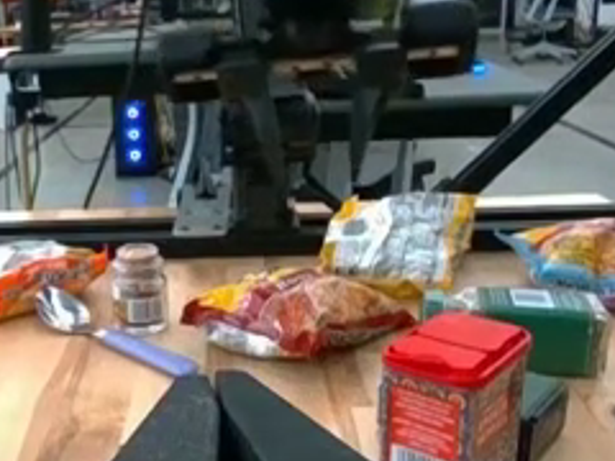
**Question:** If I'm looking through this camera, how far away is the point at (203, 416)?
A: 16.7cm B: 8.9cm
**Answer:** B

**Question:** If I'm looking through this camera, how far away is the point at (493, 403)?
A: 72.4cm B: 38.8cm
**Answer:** B

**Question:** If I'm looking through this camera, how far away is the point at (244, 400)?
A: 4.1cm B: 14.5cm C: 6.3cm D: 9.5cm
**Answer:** D

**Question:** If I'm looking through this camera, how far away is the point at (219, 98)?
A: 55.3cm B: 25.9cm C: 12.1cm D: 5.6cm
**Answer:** A

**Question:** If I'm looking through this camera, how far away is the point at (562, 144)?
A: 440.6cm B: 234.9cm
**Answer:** A

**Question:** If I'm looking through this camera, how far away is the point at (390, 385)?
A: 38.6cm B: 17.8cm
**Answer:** A

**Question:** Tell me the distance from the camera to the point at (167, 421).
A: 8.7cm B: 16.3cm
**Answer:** A

